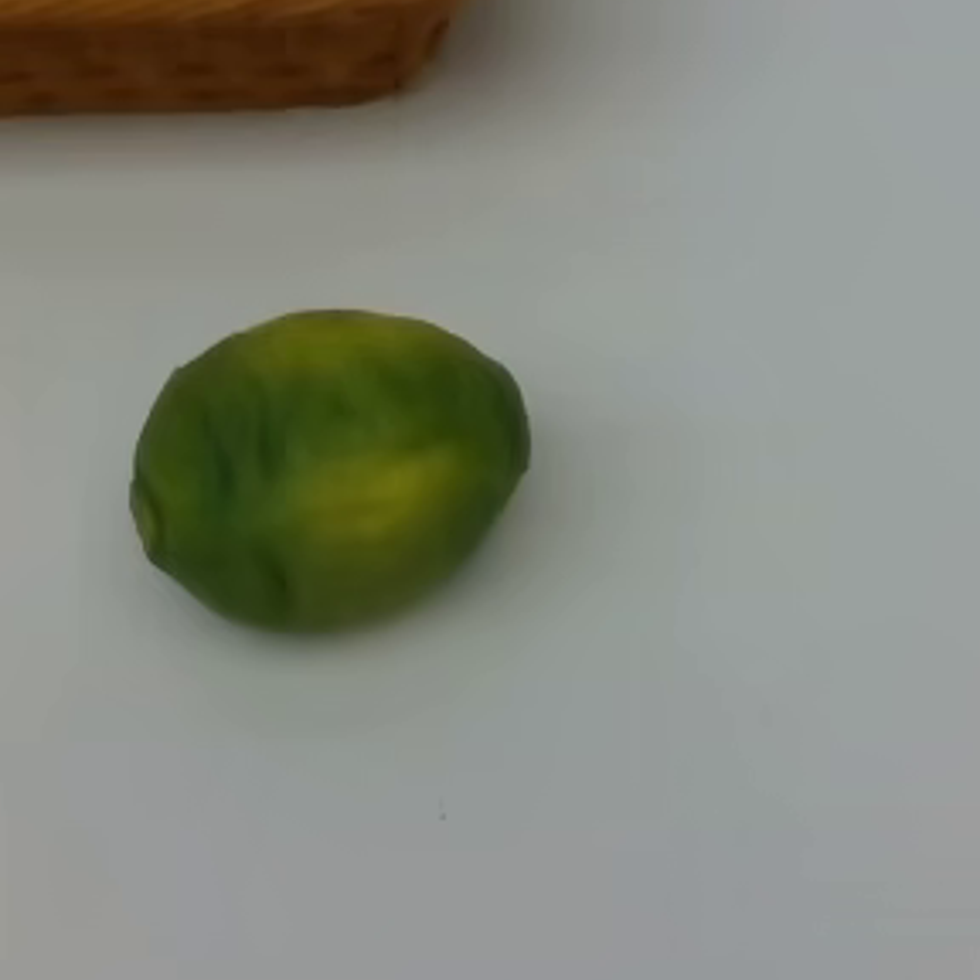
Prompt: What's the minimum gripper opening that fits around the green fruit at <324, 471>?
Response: 8.1 cm

